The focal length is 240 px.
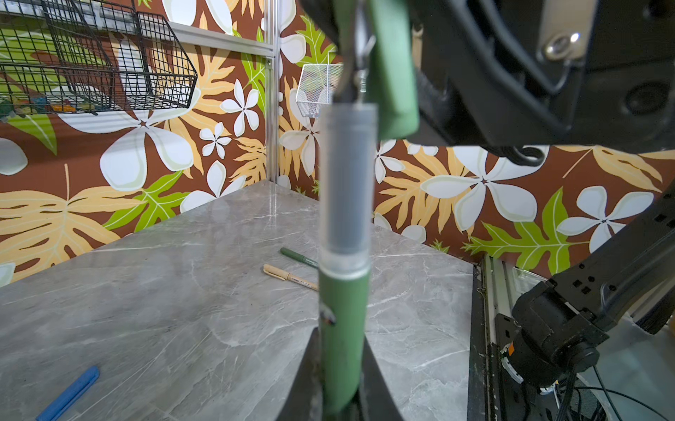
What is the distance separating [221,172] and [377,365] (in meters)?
0.740

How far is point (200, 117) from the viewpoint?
0.598 metres

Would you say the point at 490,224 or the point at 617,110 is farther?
the point at 490,224

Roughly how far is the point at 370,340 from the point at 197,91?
0.637 meters

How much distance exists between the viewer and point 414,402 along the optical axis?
0.331 metres

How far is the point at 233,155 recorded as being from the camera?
0.724m

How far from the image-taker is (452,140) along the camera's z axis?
0.093 metres

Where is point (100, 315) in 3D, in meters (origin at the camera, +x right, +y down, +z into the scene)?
(-0.370, 0.153, 0.370)

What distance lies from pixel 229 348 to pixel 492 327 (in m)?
0.463

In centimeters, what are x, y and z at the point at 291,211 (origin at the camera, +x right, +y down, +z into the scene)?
(-13.5, 0.1, 70.7)

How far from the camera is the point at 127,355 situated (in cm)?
32.9

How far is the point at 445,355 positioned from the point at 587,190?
17.34 inches

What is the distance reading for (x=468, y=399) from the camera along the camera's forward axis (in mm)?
344

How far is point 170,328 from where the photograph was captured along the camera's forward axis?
0.369 meters

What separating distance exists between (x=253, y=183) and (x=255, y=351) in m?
0.571

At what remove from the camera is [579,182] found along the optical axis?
0.493m

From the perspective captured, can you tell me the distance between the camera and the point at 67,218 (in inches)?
17.10

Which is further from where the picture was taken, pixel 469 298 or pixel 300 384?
pixel 469 298

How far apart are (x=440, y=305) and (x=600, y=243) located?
0.376 metres

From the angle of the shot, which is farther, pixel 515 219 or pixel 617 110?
pixel 515 219

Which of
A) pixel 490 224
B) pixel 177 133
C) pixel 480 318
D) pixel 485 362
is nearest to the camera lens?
pixel 485 362

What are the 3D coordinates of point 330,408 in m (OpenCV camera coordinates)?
(-0.002, 0.050, 0.065)

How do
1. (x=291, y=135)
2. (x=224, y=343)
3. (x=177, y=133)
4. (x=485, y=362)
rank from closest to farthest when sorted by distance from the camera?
(x=224, y=343) → (x=485, y=362) → (x=177, y=133) → (x=291, y=135)
